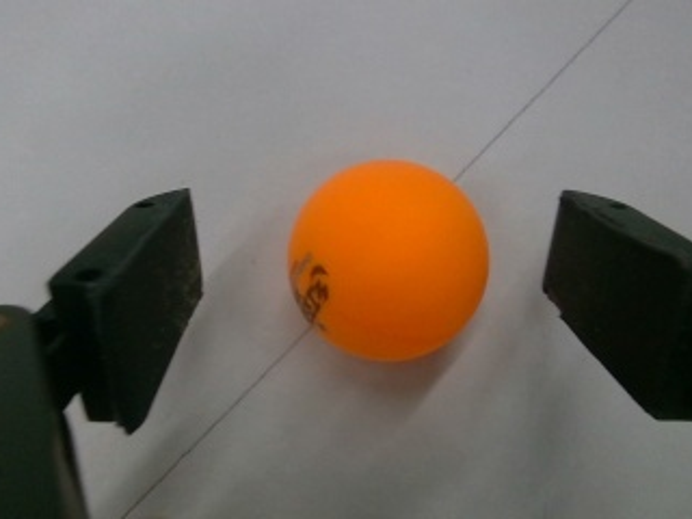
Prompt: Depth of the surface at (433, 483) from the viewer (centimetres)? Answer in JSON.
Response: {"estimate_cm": 10.1}

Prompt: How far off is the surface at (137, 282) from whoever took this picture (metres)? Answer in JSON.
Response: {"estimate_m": 0.068}

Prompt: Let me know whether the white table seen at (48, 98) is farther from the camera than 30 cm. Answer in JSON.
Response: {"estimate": false}

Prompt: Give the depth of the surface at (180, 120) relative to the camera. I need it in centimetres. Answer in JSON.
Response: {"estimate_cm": 12.3}

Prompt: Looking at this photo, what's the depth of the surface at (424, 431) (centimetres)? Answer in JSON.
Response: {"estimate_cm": 10.4}

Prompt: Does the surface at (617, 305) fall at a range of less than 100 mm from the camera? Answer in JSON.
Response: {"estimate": true}

